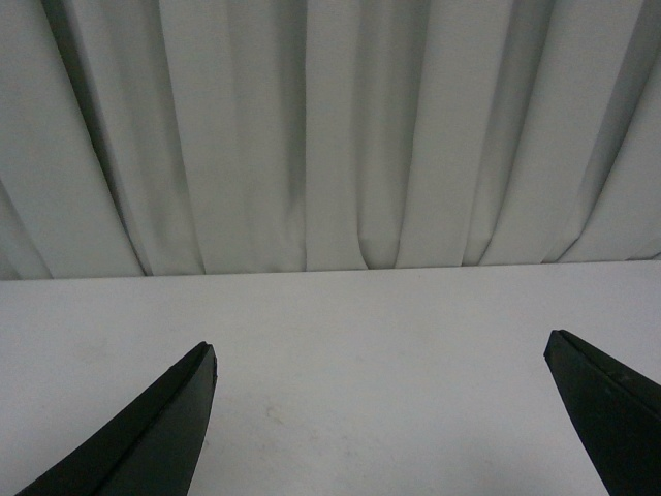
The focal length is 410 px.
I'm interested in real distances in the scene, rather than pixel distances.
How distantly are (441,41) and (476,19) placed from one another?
0.04 metres

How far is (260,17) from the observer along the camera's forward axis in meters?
0.41

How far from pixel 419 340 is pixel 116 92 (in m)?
0.45

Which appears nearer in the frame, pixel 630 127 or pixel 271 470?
pixel 271 470

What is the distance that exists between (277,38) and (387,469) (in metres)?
0.43

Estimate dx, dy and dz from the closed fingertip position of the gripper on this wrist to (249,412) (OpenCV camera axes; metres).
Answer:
(-0.088, 0.134, 0.302)

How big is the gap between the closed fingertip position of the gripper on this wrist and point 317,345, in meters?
0.39

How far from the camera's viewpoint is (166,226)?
0.57m

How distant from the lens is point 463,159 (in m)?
0.49

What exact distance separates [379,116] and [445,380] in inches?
12.08

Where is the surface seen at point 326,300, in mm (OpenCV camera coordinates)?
(-5, 64, 558)

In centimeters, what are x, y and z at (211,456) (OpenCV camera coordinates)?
(-10.6, 18.0, 36.2)

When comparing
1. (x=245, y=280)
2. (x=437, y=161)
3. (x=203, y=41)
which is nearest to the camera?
(x=203, y=41)

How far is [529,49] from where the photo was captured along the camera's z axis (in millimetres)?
447

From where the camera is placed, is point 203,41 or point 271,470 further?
point 203,41

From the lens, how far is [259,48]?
16.90 inches

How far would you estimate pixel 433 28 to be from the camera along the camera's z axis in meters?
0.41

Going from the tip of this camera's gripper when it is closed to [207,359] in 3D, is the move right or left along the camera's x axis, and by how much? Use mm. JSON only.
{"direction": "left", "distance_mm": 36}

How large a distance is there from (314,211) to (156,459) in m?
0.48

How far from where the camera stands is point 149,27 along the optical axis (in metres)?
0.43

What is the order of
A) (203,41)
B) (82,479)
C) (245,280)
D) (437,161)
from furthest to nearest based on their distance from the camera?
(245,280) > (437,161) > (203,41) > (82,479)

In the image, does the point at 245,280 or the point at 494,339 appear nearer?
the point at 494,339

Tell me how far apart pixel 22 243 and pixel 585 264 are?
827 mm

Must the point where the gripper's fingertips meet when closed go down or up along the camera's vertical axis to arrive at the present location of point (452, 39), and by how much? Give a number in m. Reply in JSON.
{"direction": "up", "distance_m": 0.242}

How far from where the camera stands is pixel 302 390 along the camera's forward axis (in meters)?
0.43

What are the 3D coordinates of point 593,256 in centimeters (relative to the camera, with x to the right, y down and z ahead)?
(39.9, 0.6, 62.1)

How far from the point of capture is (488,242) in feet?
1.94
